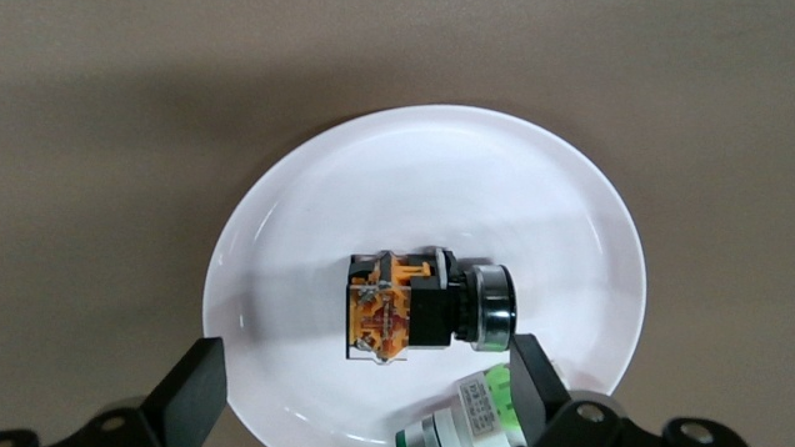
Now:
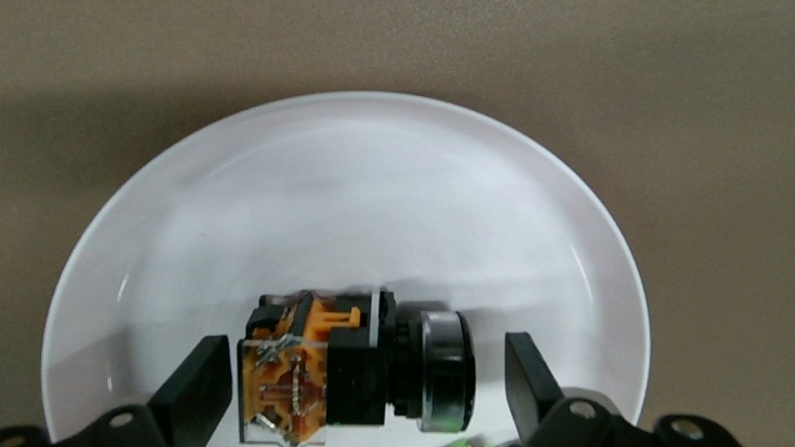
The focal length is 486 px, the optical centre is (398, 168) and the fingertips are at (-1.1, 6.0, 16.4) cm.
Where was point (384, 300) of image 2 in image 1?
[447, 256]
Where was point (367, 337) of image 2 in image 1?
[439, 282]
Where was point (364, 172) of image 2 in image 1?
[427, 162]
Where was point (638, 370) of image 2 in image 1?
[636, 311]
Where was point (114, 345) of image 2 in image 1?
[244, 292]
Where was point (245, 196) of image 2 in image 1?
[339, 181]
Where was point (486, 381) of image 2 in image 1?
[524, 316]
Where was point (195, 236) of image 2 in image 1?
[302, 211]
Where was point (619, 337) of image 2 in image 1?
[622, 284]
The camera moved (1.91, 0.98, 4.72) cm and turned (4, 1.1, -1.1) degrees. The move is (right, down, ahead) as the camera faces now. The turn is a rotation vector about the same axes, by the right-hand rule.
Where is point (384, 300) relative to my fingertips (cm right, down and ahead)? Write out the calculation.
Match in image 1: (447, 256)
Lens distortion: small
With the camera's turn undone = (447, 256) rotated by (-4, -1.1, 1.1) degrees = (436, 292)
Disparity in x = 436 − 384 = 52 px
Pixels from centre = 436 − 398 = 38 px
Depth = (focal length × move right − pixels from centre × move ahead) ÷ disparity = (486 × 1.91 − 38 × 4.72) ÷ 52 = (928.26 − 179.36) ÷ 52 = 748.9 ÷ 52 = 14.4 cm
Right of the camera = (x − centre x) × depth ÷ focal length = (384 − 398) × 14.4 ÷ 486 = -0.4 cm
Down from the camera = (y − centre y) × depth ÷ focal length = (300 − 168) × 14.4 ÷ 486 = 3.9 cm
From the fingertips = (right, down, depth) − fingertips = (-0.4, 3.9, 14.4) − (-1.1, 6.0, 16.4) = (0.7, -2.1, -2.0) cm
Between the fingers? no
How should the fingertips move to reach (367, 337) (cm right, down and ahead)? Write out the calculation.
Match in image 1: (439, 282)
Lens distortion: small
With the camera's turn undone = (439, 282) rotated by (-4, -1.1, 1.1) degrees = (428, 319)
Disparity in x = 428 − 367 = 61 px
Pixels from centre = 428 − 398 = 30 px
Depth = (focal length × move right − pixels from centre × move ahead) ÷ disparity = (486 × 1.91 − 30 × 4.72) ÷ 61 = (928.26 − 141.6) ÷ 61 = 786.66 ÷ 61 = 12.9 cm
Right of the camera = (x − centre x) × depth ÷ focal length = (367 − 398) × 12.9 ÷ 486 = -0.8 cm
Down from the camera = (y − centre y) × depth ÷ focal length = (337 − 168) × 12.9 ÷ 486 = 4.5 cm
From the fingertips = (right, down, depth) − fingertips = (-0.8, 4.5, 12.9) − (-1.1, 6.0, 16.4) = (0.3, -1.5, -3.5) cm
Between the fingers? no
